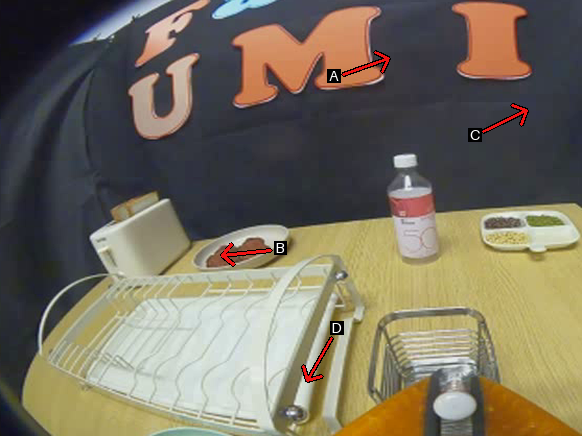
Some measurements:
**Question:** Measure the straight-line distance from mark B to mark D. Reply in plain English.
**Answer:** Roughly 42.4 cm in a straight line.

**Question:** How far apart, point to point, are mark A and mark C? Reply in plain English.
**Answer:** approx 30.2 cm

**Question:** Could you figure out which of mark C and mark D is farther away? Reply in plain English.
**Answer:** Mark C lies farther out.

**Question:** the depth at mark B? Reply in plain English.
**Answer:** Close to 68.6 cm.

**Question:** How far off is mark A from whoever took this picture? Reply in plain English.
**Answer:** 61.1 cm from the camera.

